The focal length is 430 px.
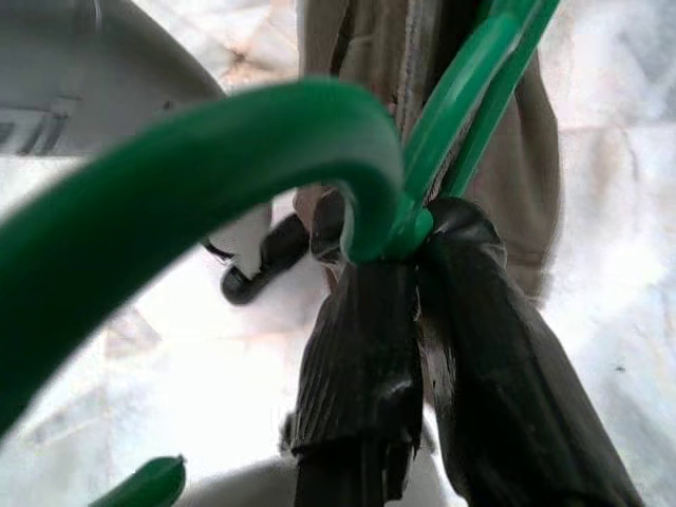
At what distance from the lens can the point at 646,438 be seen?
0.621 m

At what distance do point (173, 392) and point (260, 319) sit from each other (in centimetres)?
20.8

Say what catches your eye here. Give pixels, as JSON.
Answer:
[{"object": "green hanger", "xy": [212, 158]}]

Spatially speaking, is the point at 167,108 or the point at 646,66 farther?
the point at 646,66

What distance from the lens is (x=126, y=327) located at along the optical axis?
807 mm

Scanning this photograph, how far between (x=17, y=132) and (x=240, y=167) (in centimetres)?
21.3

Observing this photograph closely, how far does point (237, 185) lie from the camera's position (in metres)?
0.061

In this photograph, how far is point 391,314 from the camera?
65 mm

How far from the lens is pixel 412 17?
9.3 centimetres

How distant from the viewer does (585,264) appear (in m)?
0.668

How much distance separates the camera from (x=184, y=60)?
0.280 m

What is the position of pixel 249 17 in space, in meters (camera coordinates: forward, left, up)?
(1.100, 0.243, 0.596)

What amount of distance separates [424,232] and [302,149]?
27 mm

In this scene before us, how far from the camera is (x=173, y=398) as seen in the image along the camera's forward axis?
77.2cm

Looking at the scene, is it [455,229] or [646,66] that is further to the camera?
[646,66]

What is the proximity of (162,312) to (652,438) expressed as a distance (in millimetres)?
826

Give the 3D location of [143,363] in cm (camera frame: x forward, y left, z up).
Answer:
(78.9, 37.4, -21.9)

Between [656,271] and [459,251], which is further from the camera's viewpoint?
[656,271]
